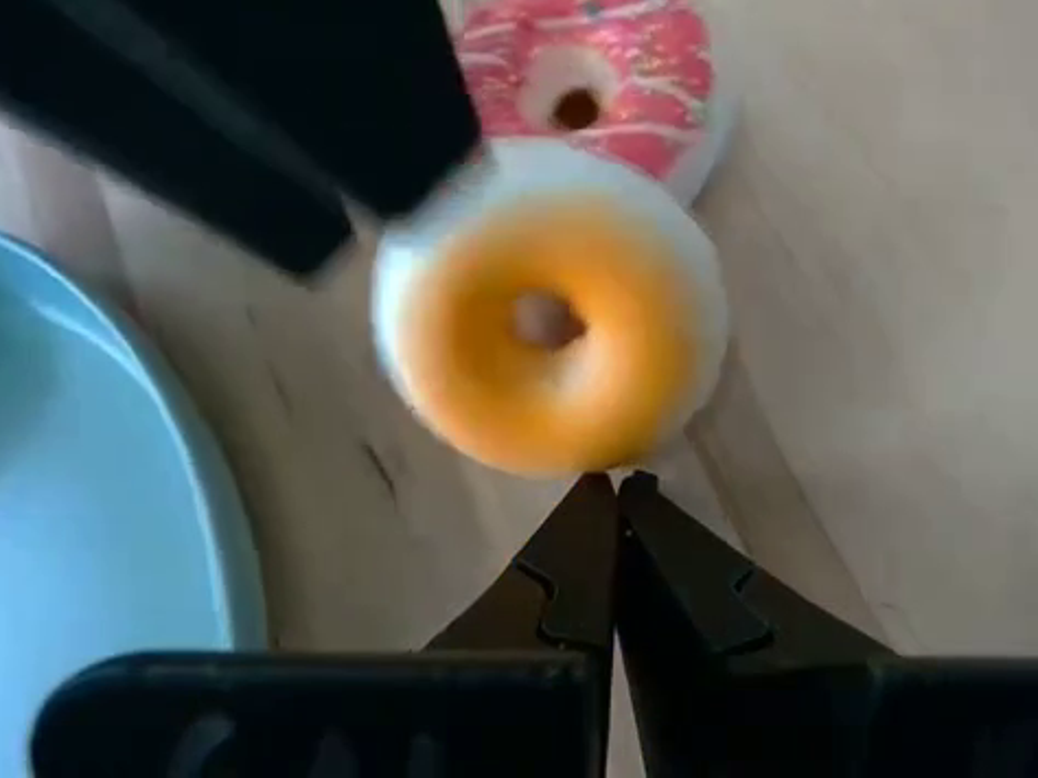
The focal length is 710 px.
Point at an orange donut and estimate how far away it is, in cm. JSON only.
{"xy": [548, 408], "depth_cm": 9.9}
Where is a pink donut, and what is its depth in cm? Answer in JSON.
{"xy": [583, 58], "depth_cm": 11.8}
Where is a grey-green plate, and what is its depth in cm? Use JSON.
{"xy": [53, 548], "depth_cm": 13.9}
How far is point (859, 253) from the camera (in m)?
0.113
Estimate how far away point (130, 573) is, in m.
0.134
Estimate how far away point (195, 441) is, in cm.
12.5
